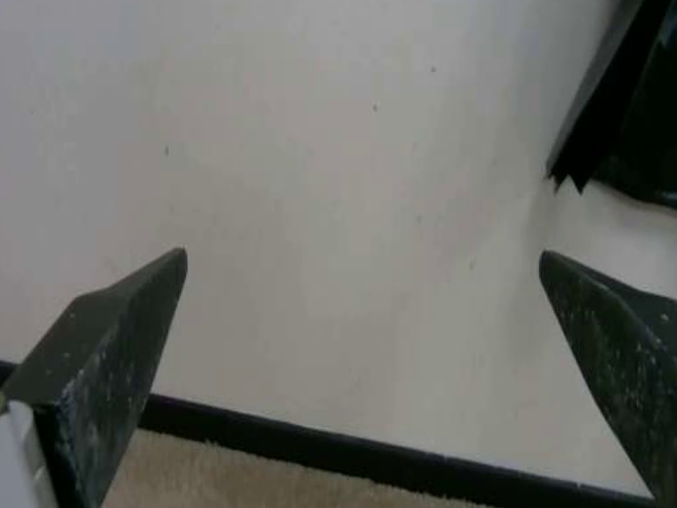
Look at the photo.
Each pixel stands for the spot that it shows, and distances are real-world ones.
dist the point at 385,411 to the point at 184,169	38.3 cm
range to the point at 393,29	49.4 cm
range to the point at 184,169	55.8 cm
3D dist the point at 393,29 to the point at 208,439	51.6 cm
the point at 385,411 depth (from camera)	63.7 cm
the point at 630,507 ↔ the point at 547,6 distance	54.6 cm
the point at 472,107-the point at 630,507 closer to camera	The point at 472,107
